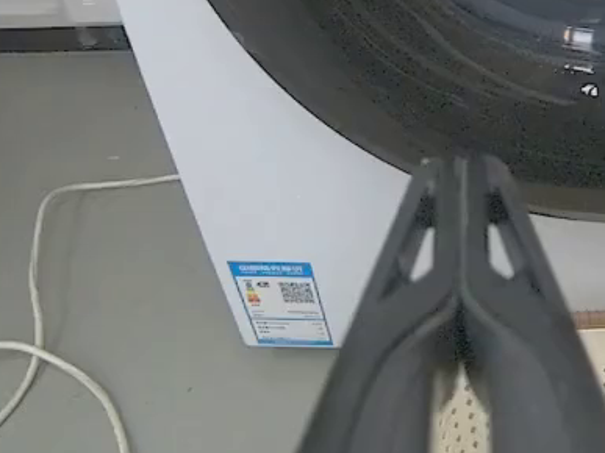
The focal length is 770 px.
From the camera's viewpoint, the closer of the point at (183, 449) and the point at (68, 146) is the point at (183, 449).
Comparing how far the point at (205, 74) and the point at (333, 286) are from the camera, the farther is the point at (333, 286).
The point at (163, 83) lies at roughly 52.3 cm from the camera.
Of the point at (72, 108) and the point at (35, 314), the one nearer the lens is the point at (35, 314).
The vector from the point at (205, 74) to the point at (72, 108) has a length of 68.6 cm.
